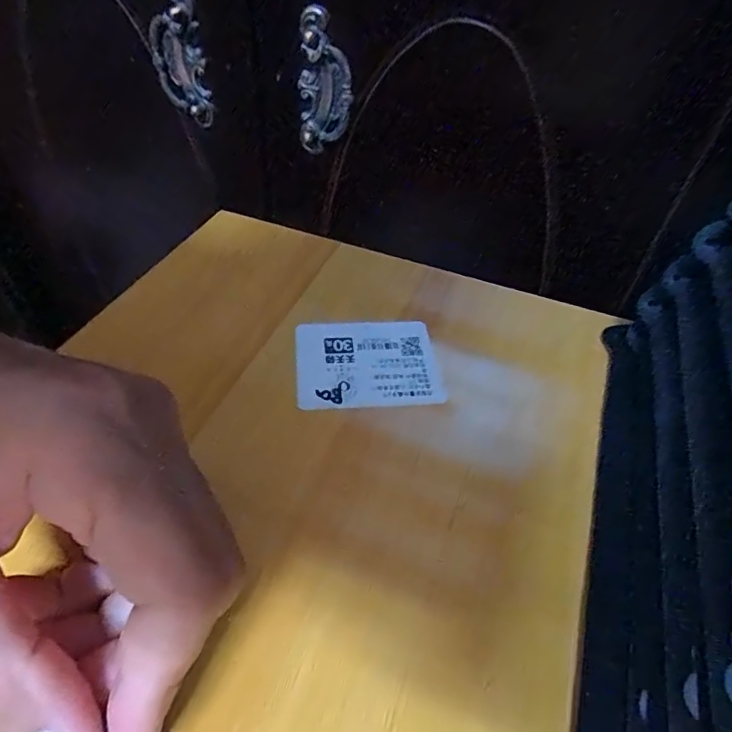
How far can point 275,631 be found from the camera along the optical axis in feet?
0.47

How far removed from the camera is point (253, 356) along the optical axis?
21.6 centimetres

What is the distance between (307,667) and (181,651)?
46 mm

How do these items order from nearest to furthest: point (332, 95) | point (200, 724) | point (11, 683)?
point (11, 683) < point (200, 724) < point (332, 95)

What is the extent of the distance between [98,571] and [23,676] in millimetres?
34

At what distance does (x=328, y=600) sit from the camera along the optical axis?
15.2cm

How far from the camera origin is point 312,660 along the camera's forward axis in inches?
5.47

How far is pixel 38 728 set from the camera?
0.11 metres

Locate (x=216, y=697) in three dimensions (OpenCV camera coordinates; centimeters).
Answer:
(-3.9, 8.5, 13.2)

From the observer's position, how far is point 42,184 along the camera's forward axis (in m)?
0.51

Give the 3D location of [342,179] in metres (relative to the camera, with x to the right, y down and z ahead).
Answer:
(-0.018, -0.144, 0.398)

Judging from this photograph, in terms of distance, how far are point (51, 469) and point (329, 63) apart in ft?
1.07

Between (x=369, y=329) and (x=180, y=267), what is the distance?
0.10 m

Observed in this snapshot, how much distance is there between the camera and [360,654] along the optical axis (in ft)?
0.46

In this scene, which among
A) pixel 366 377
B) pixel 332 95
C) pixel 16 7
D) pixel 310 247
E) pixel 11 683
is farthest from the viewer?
pixel 16 7

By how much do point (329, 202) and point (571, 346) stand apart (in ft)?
0.77

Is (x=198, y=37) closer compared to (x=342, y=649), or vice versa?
(x=342, y=649)

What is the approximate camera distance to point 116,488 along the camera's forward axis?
10.2 cm

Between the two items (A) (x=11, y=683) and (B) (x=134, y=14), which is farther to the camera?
(B) (x=134, y=14)

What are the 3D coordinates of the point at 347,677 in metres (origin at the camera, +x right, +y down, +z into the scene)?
(-0.005, 0.083, 0.136)

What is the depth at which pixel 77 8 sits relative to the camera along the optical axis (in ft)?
1.29

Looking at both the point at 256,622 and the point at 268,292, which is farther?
the point at 268,292

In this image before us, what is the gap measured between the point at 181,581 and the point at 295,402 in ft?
0.34
